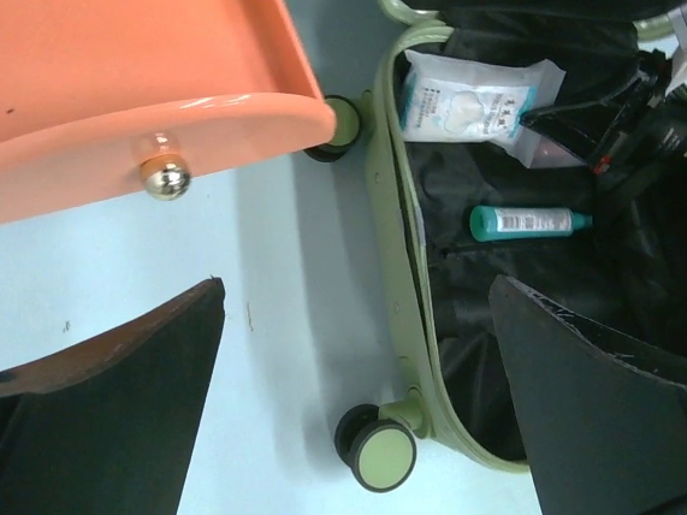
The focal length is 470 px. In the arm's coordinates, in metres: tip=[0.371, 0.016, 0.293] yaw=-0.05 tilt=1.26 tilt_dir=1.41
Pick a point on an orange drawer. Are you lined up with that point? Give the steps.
Orange drawer: pixel (119, 61)
Going straight down, the gripper lands at: (254, 364)
Offset right in the picture ≈ -0.102 m
Offset up in the picture ≈ 0.135 m
Picture right, in the arm's axes = (cos(yaw), sin(yaw)) = (cos(-0.05), sin(-0.05)) = (0.999, -0.050)
Picture up, in the arm's axes = (-sin(yaw), cos(yaw)) = (0.050, 0.999)
Move = offset right × picture right + offset up × picture up = -0.102 × (0.999, -0.050) + 0.135 × (0.050, 0.999) = (-0.095, 0.140) m
New position = tip + move = (0.371, 0.016) + (-0.095, 0.140) = (0.276, 0.156) m
Length of the move = √((-0.095)² + 0.140²) = 0.169 m
Lined up (within 0.02 m)? 0.169 ≥ 0.02, so no
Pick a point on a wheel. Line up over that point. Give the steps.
Wheel: pixel (382, 453)
Going straight down, the gripper lands at: (254, 364)
Offset right in the picture ≈ 0.098 m
Offset up in the picture ≈ -0.068 m
Picture right, in the arm's axes = (cos(yaw), sin(yaw)) = (cos(-0.05), sin(-0.05)) = (0.999, -0.050)
Picture up, in the arm's axes = (-sin(yaw), cos(yaw)) = (0.050, 0.999)
Move = offset right × picture right + offset up × picture up = 0.098 × (0.999, -0.050) + (-0.068) × (0.050, 0.999) = (0.095, -0.073) m
New position = tip + move = (0.371, 0.016) + (0.095, -0.073) = (0.466, -0.057) m
Length of the move = √(0.095² + (-0.073)²) = 0.120 m
Lined up already (within 0.02 m)? 0.120 ≥ 0.02, so no
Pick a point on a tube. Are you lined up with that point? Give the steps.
Tube: pixel (531, 223)
Going straight down, the gripper lands at: (254, 364)
Offset right in the picture ≈ 0.286 m
Offset up in the picture ≈ 0.154 m
Picture right, in the arm's axes = (cos(yaw), sin(yaw)) = (cos(-0.05), sin(-0.05)) = (0.999, -0.050)
Picture up, in the arm's axes = (-sin(yaw), cos(yaw)) = (0.050, 0.999)
Move = offset right × picture right + offset up × picture up = 0.286 × (0.999, -0.050) + 0.154 × (0.050, 0.999) = (0.293, 0.140) m
New position = tip + move = (0.371, 0.016) + (0.293, 0.140) = (0.664, 0.156) m
Length of the move = √(0.293² + 0.140²) = 0.325 m
Lined up (within 0.02 m)? 0.325 ≥ 0.02, so no
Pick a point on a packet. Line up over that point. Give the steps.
Packet: pixel (468, 104)
Going straight down, the gripper lands at: (254, 364)
Offset right in the picture ≈ 0.181 m
Offset up in the picture ≈ 0.247 m
Picture right, in the arm's axes = (cos(yaw), sin(yaw)) = (cos(-0.05), sin(-0.05)) = (0.999, -0.050)
Picture up, in the arm's axes = (-sin(yaw), cos(yaw)) = (0.050, 0.999)
Move = offset right × picture right + offset up × picture up = 0.181 × (0.999, -0.050) + 0.247 × (0.050, 0.999) = (0.193, 0.238) m
New position = tip + move = (0.371, 0.016) + (0.193, 0.238) = (0.564, 0.254) m
Length of the move = √(0.193² + 0.238²) = 0.306 m
Lined up already (within 0.02 m)? 0.306 ≥ 0.02, so no
